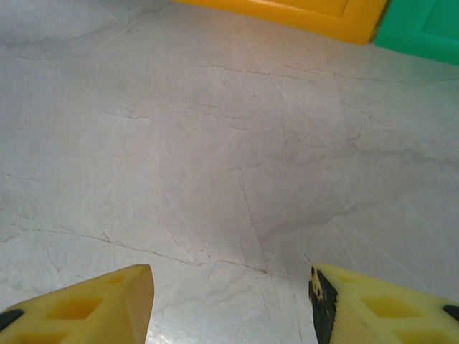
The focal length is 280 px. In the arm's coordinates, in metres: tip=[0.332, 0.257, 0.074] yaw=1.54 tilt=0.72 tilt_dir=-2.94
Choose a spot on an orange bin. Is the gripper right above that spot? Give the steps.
Orange bin: at (348, 21)
Going straight down, the gripper lands at: (253, 264)
Error right in the picture ≈ 0.053 m
Error up in the picture ≈ 0.110 m
Picture right, in the arm's axes = (cos(yaw), sin(yaw)) = (cos(1.54), sin(1.54)) = (0.031, 1.000)
Picture up, in the arm's axes = (-sin(yaw), cos(yaw)) = (-1.000, 0.031)
Move = error right · picture right + error up · picture up = 0.053 · (0.031, 1.000) + 0.110 · (-1.000, 0.031) = (-0.108, 0.056) m
New position = tip + move = (0.332, 0.257) + (-0.108, 0.056) = (0.224, 0.313) m
Length of the move = √((-0.108)² + 0.056²) = 0.122 m
Lined up (within 0.02 m)? 0.122 ≥ 0.02, so no
